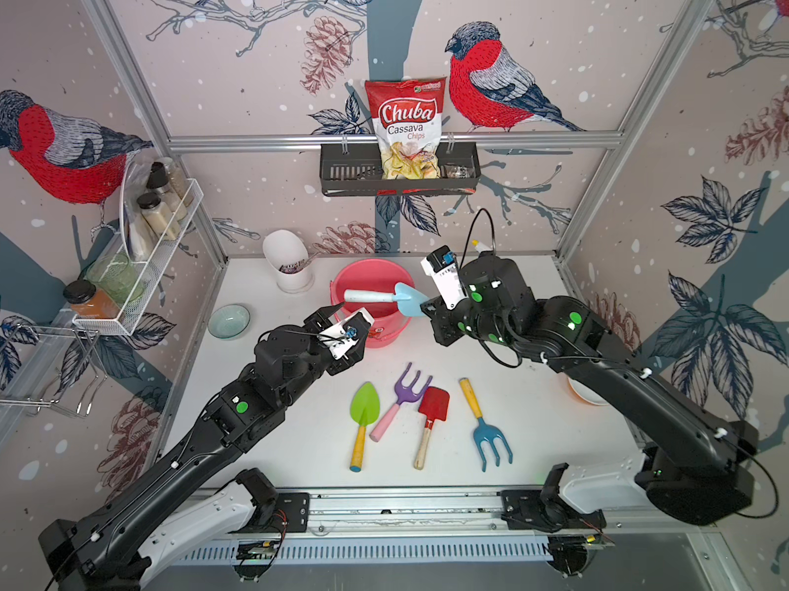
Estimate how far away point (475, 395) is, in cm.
91.5
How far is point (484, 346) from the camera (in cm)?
56.4
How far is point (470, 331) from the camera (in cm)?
52.8
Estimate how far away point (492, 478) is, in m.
0.804
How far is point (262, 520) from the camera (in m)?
0.660
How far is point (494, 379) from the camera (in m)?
0.932
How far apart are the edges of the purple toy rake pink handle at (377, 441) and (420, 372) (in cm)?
20.5
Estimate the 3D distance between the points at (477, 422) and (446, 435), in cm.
8.3
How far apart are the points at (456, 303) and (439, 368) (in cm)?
45.2
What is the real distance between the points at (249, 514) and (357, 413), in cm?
33.0
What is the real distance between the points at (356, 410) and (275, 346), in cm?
48.4
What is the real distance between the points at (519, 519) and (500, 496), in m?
0.053
